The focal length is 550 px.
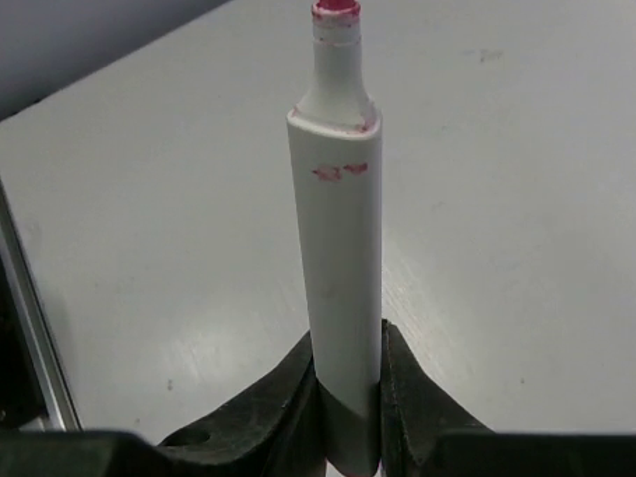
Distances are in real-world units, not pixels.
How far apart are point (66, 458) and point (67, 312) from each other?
22.65 inches

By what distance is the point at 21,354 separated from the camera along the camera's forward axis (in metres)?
0.534

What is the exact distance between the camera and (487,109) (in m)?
0.558

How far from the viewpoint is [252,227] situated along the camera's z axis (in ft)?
1.822

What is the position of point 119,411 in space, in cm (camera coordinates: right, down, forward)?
(-17.8, 15.7, 50.5)

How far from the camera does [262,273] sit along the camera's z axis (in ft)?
1.745

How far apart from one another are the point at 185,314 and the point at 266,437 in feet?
1.552

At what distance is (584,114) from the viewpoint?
533 millimetres

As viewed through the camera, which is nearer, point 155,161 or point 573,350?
point 573,350

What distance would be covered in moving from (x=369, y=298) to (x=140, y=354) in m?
0.475

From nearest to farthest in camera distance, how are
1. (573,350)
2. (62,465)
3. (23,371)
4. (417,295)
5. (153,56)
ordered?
(62,465) < (573,350) < (417,295) < (23,371) < (153,56)

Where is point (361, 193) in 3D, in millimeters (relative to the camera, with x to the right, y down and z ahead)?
(6, -6, 78)

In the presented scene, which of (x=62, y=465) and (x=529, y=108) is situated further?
(x=529, y=108)

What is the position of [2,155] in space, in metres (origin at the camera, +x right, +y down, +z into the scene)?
(-0.356, -0.092, 0.662)

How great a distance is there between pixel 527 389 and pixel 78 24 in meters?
0.630

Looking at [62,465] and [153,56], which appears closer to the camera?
[62,465]

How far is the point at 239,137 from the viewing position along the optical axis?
1.985ft

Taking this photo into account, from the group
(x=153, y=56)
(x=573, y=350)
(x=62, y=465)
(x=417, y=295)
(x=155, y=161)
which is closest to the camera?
(x=62, y=465)

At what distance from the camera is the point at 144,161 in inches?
24.30

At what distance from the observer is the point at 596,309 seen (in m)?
0.451

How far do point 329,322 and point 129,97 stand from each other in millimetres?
631

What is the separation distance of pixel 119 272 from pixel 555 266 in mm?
420

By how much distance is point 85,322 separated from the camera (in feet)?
1.807
